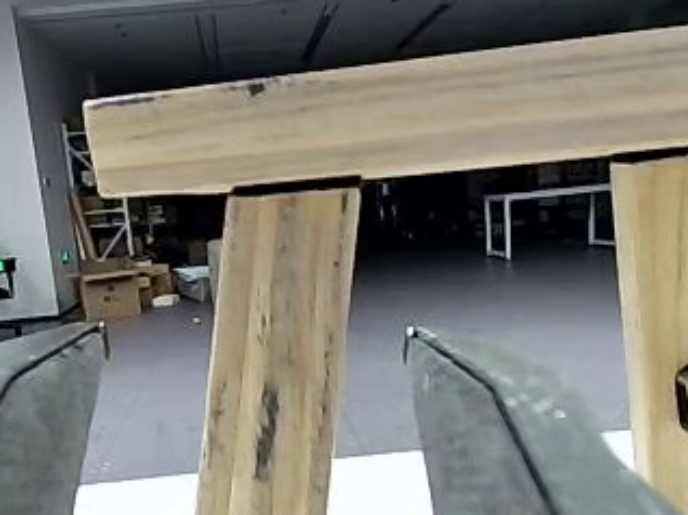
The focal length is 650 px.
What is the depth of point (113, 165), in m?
0.131
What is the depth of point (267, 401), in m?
0.132
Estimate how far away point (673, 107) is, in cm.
13.1
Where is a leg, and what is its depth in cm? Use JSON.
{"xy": [286, 245], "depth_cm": 13.4}
